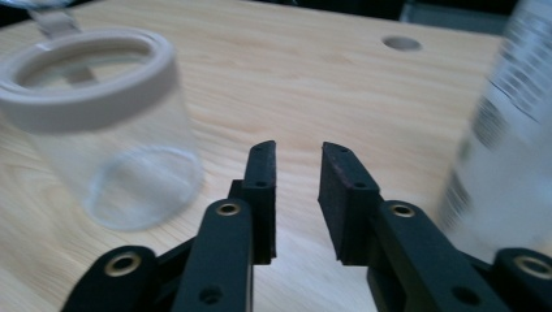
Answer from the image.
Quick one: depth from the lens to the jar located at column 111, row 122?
Roughly 11.9 centimeters

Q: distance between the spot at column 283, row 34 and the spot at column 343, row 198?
Roughly 37.2 centimeters

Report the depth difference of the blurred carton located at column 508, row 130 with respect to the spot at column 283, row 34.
Roughly -29.3 centimeters

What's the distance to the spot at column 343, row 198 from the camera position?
Roughly 7.8 centimeters

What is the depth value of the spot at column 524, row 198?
Roughly 10.6 centimeters

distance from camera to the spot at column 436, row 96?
Roughly 27.7 centimeters

